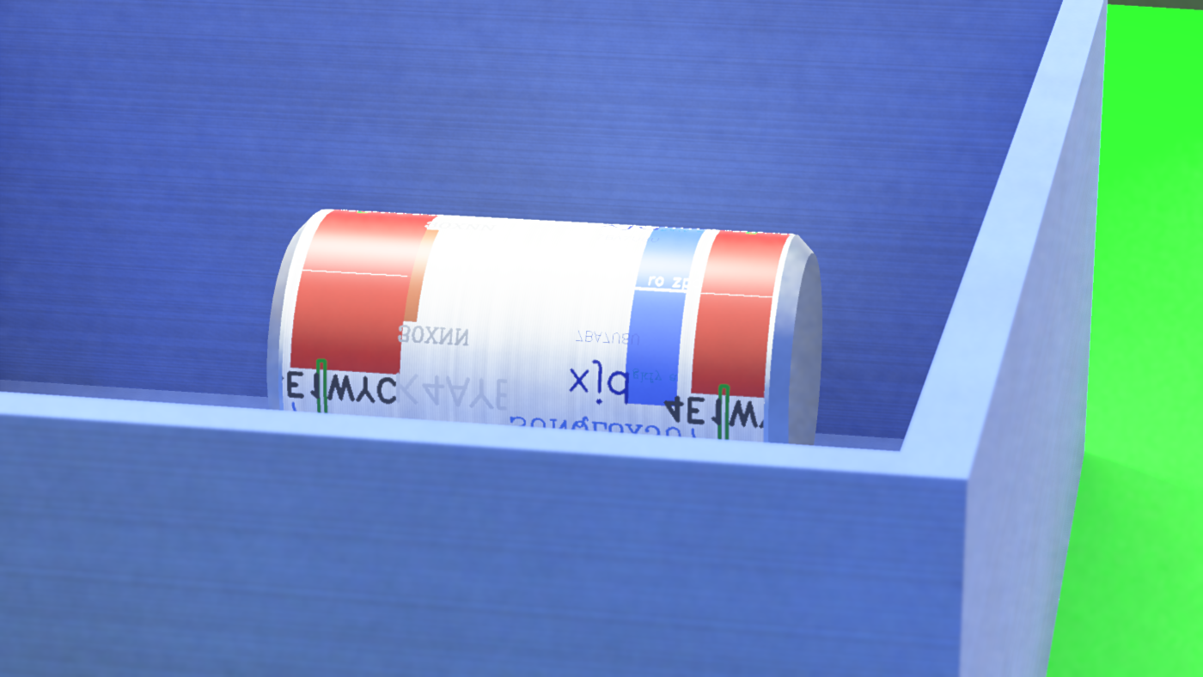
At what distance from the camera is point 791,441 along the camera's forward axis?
70.9 cm

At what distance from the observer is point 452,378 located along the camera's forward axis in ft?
2.33

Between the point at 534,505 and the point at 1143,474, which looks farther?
the point at 1143,474

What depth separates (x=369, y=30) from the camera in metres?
0.79

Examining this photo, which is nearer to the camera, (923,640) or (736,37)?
(923,640)

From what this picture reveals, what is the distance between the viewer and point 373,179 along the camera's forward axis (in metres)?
0.80

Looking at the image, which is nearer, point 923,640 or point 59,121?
point 923,640

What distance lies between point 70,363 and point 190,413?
43.4 centimetres

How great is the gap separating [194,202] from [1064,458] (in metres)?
0.26

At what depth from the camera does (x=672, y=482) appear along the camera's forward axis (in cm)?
39.0

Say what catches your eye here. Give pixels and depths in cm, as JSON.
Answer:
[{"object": "can", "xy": [549, 326], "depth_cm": 70.6}]

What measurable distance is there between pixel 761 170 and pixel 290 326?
0.441 ft

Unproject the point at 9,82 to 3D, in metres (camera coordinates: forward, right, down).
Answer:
(0.815, -0.155, -0.067)

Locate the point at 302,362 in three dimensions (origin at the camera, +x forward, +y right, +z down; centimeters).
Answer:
(71.6, -6.9, 0.6)

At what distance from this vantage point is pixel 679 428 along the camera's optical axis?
0.70 metres

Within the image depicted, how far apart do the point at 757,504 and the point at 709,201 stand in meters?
0.40

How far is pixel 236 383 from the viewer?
0.82 meters

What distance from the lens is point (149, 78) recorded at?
2.646ft
